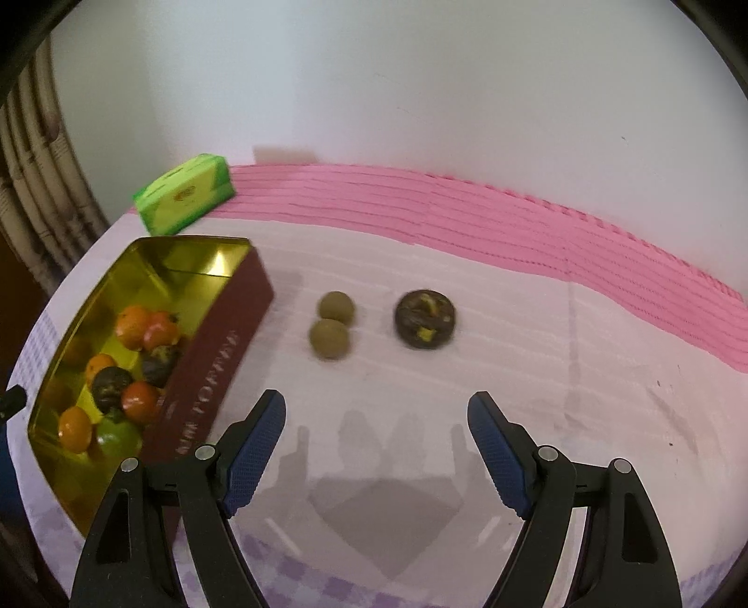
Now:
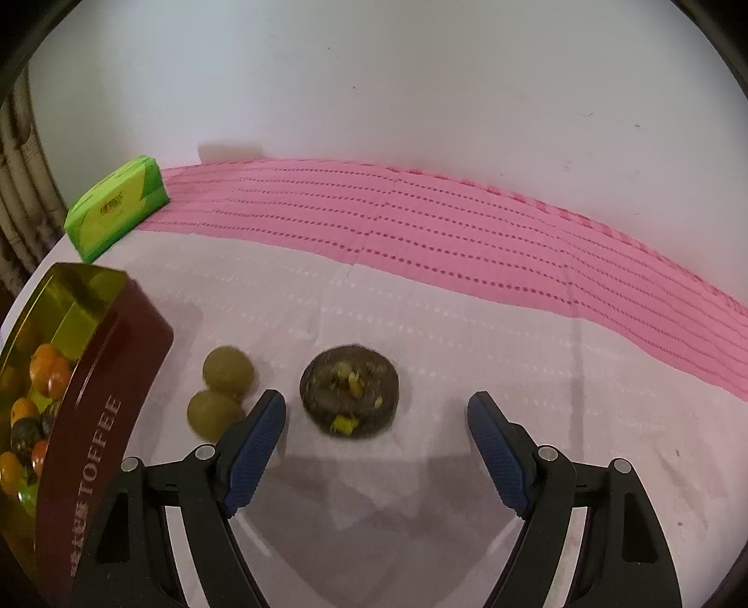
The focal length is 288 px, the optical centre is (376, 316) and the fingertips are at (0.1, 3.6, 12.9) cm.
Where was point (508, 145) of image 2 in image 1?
[520, 157]
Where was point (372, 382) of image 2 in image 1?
[443, 307]
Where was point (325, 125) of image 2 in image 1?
[373, 137]
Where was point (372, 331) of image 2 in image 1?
[433, 286]
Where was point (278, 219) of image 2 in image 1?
[348, 211]
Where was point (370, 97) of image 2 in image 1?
[411, 116]
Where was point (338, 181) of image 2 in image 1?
[389, 183]
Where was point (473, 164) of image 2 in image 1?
[494, 172]
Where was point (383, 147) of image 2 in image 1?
[420, 156]
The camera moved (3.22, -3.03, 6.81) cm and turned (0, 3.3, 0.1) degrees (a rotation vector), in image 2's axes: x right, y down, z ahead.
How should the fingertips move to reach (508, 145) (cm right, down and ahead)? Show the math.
In image 1: (520, 157)
Lens distortion: too large to triangulate
Depth ≈ 20.8 cm
Right of the camera ≈ 12.0 cm
Down from the camera ≈ -15.6 cm
Offset = (right, down, depth) − fingertips = (12.0, -15.6, 20.8) − (0.1, 3.6, 12.9) = (11.9, -19.2, 7.9) cm
Is that point where the fingertips would close? no
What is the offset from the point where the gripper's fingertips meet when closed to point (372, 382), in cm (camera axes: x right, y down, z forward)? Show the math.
In image 1: (443, 307)
Lens distortion: small
Corrected for the turn = (443, 307) rotated by (0, -3.3, -0.1) degrees = (426, 307)
Disparity in y = 307 − 382 = -75 px
Pixels from centre = 307 − 316 = -9 px
Depth = (focal length × move down − pixels from centre × move ahead) ÷ disparity = (288 × (-3.03) − (-9) × 6.81) ÷ (-75) = (-872.64 − (-61.29)) ÷ (-75) = -811.35 ÷ (-75) = 10.8 cm
Right of the camera = (x − centre x) × depth ÷ focal length = (372 − 376) × 10.8 ÷ 288 = -0.2 cm
Down from the camera = (y − centre y) × depth ÷ focal length = (382 − 316) × 10.8 ÷ 288 = 2.5 cm
Offset = (right, down, depth) − fingertips = (-0.2, 2.5, 10.8) − (0.1, 3.6, 12.9) = (-0.3, -1.1, -2.1) cm
Is that point where the fingertips would close? maybe
